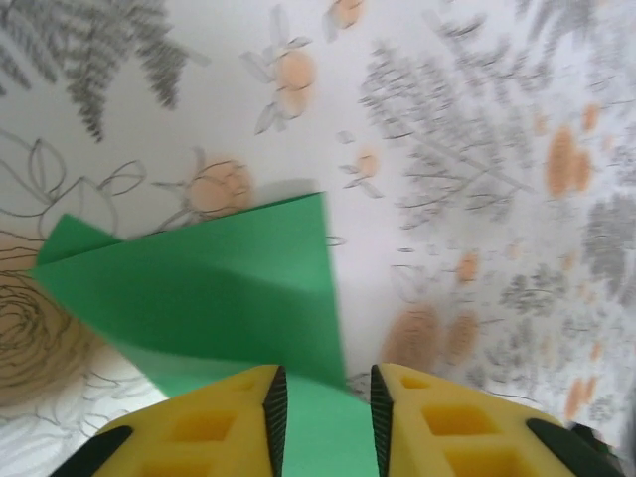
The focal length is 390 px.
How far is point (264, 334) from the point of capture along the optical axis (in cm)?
12.6

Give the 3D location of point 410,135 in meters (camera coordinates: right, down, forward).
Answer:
(0.037, -0.042, 0.158)

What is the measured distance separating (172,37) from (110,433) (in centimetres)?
9.0

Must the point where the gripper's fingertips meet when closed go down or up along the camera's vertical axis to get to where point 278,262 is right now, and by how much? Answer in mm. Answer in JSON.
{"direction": "up", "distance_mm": 27}

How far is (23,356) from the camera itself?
0.285 ft

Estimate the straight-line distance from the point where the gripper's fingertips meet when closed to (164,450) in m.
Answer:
0.044

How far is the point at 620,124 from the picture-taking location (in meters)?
0.320

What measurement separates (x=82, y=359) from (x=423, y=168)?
0.139 meters

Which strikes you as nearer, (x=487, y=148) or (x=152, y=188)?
(x=152, y=188)

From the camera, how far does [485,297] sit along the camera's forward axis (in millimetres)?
216

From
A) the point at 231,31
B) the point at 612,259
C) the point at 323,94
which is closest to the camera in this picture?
the point at 231,31

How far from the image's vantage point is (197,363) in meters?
0.113

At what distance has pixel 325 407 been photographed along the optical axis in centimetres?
14.8

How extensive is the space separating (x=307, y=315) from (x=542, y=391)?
247 millimetres

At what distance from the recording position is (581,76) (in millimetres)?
259

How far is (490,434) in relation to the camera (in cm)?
6.1

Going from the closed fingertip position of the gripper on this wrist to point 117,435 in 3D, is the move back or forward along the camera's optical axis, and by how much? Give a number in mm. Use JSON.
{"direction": "back", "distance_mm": 32}

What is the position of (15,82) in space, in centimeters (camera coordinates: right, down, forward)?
(-6.4, -3.2, 8.0)

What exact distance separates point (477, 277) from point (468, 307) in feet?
0.055

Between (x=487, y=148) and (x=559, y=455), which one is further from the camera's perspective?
(x=487, y=148)

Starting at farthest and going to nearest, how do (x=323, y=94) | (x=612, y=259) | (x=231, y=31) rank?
1. (x=612, y=259)
2. (x=323, y=94)
3. (x=231, y=31)

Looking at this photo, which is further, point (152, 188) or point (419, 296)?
point (419, 296)

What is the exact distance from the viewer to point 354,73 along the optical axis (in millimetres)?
135

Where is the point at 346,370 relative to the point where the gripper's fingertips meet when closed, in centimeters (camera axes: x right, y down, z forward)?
(0.8, 1.7, 5.9)

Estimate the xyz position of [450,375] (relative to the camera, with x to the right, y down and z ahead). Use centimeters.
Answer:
(6.8, 7.2, 20.4)

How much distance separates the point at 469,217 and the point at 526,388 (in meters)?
0.155

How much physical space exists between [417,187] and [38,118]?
0.132m
